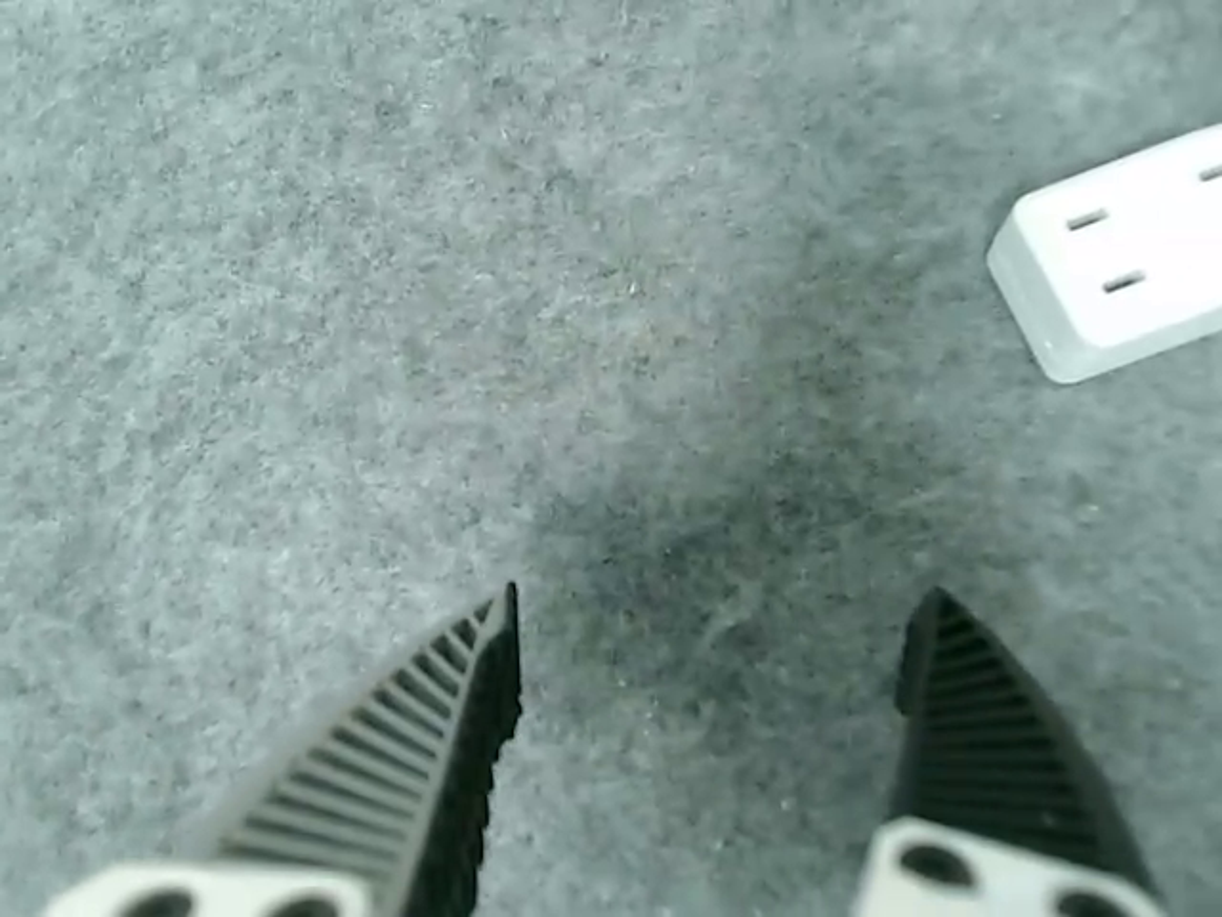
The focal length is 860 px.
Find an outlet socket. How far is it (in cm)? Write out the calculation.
Location: (1117, 268)
Edge pixels: (1095, 168), (1160, 350)
Apparent size = sqrt((1160 - 1095)**2 + (350 - 168)**2) = 193 px
True size ~ 2.6 cm
Distance = focal length * true size / apparent size = 860 * 2.6 / 193 = 11.6 cm
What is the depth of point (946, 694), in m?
0.097
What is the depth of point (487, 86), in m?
0.149
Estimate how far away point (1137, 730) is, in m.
0.130
